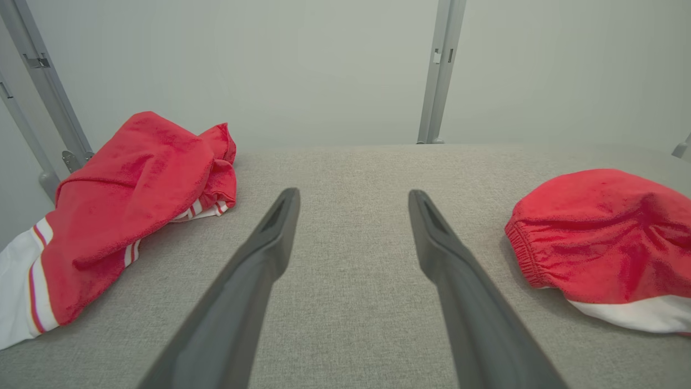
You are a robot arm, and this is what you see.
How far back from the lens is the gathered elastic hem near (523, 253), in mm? 246 millimeters.
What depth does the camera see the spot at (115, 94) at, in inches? 27.3 inches.
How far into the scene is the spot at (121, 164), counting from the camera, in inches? 11.3 inches.
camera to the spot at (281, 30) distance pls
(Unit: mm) 645 millimeters.
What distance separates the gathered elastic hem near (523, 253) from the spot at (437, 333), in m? 0.109 meters.
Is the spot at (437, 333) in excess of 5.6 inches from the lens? Yes.
